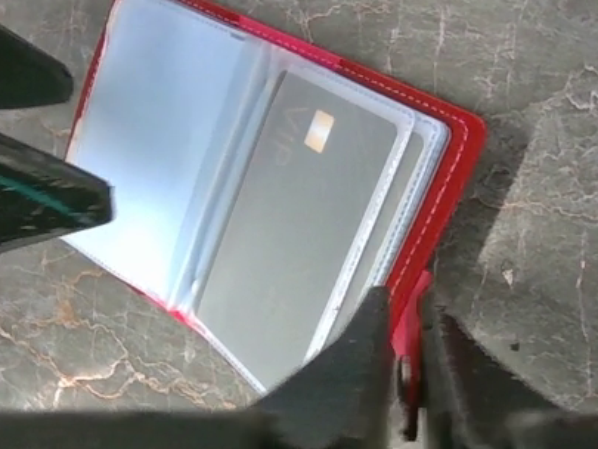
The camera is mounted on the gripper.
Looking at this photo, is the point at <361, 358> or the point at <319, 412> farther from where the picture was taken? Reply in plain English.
Probably the point at <361, 358>.
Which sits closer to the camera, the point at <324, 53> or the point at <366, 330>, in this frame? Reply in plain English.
The nearer one is the point at <366, 330>.
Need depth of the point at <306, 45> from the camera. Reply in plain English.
The depth is 7.8 in.
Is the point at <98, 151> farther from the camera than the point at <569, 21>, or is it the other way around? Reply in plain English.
The point at <98, 151> lies farther out.
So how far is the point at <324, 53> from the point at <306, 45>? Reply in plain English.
That's roughly 0.3 in.
